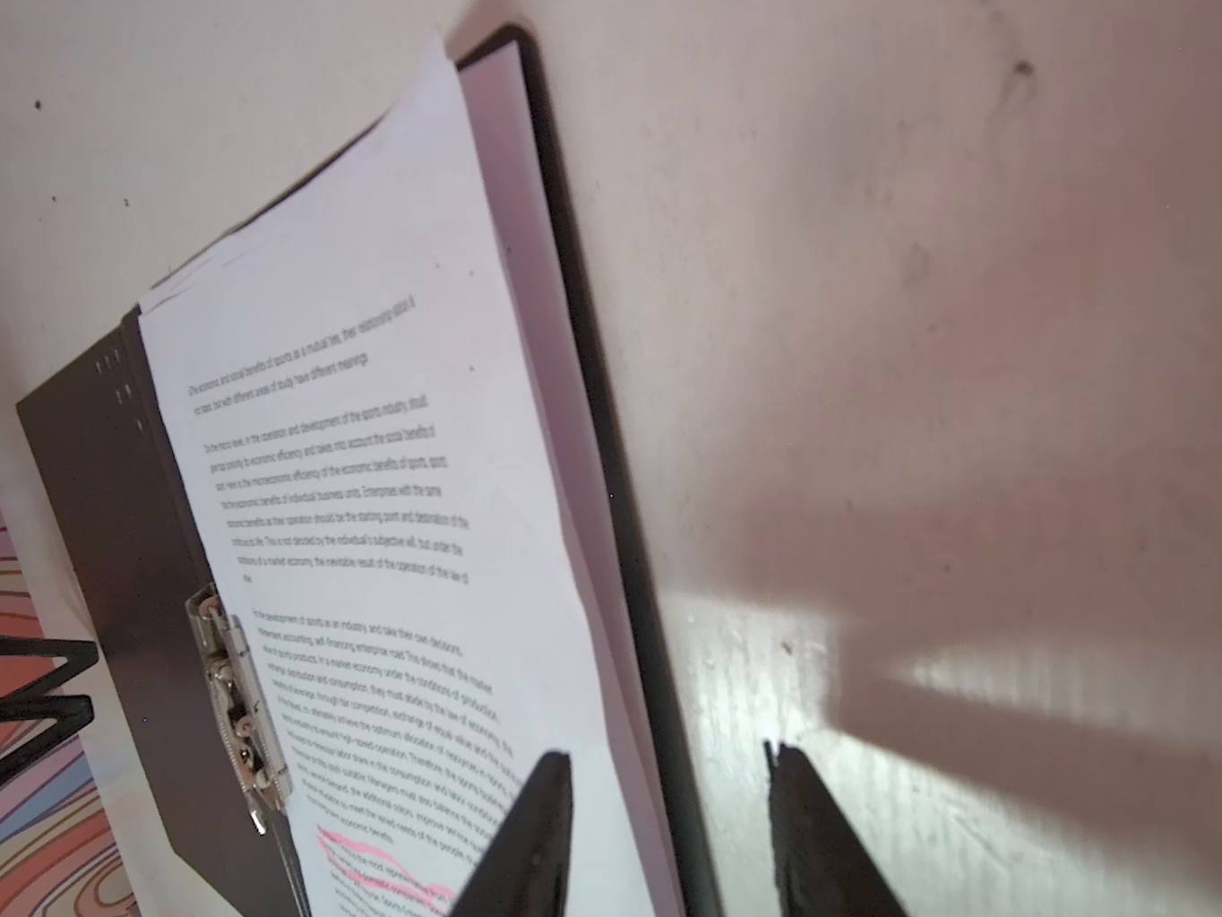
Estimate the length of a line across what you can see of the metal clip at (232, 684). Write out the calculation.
Actual span ≈ 9.4 cm
Edge pixels: (201, 589), (273, 808)
Apparent span = √((273 - 201)² + (808 - 589)²) = 231 px
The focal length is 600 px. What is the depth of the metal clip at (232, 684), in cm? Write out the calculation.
Distance from the camera = focal length × actual span / apparent span = 600 × 9.4 / 231 = 24.4 cm
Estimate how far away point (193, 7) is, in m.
0.165
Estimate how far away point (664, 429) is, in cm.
10.7
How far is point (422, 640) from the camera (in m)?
0.161
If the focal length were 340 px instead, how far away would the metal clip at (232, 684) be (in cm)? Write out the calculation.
Distance from the camera = focal length × actual span / apparent span = 340 × 9.4 / 231 = 13.8 cm
